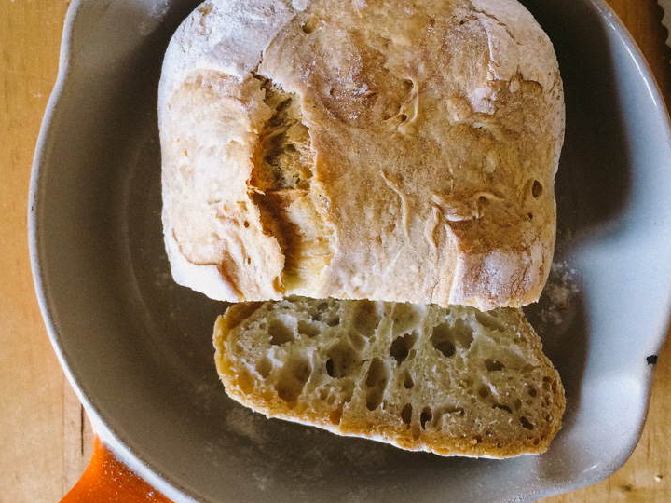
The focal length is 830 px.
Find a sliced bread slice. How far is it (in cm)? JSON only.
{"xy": [395, 373], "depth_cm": 34.0}
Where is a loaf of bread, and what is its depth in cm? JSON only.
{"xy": [362, 138], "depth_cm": 28.5}
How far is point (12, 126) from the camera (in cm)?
35.9
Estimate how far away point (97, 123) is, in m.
0.35
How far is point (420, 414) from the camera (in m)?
0.34
